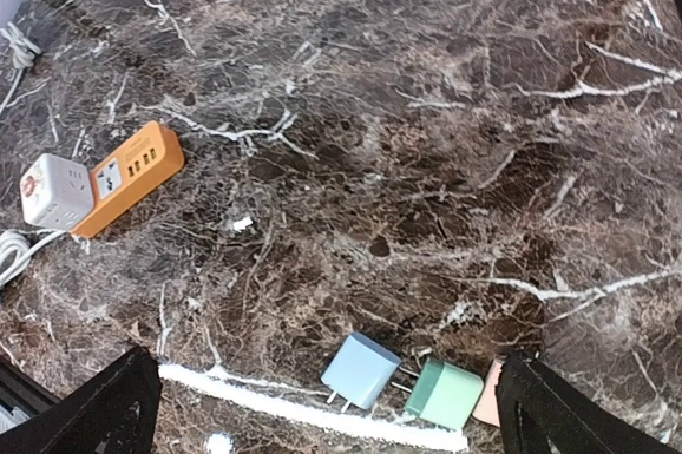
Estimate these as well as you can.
If I drag the blue block near (361, 368) straight toward the orange power strip, which way does it move in the image, right or left?
=> left
Splitting the image with a vertical line between the cube near (446, 394) and the plug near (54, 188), is the cube near (446, 394) in the right or left part?
=> right
If the robot clears objects from right to left in the image, which does it pick first, the cube near (446, 394) or the plug?
=> the cube
Suppose a straight sweep across the picture passes the orange power strip and then the blue block near (361, 368). Does it end on the left or right side?
=> right
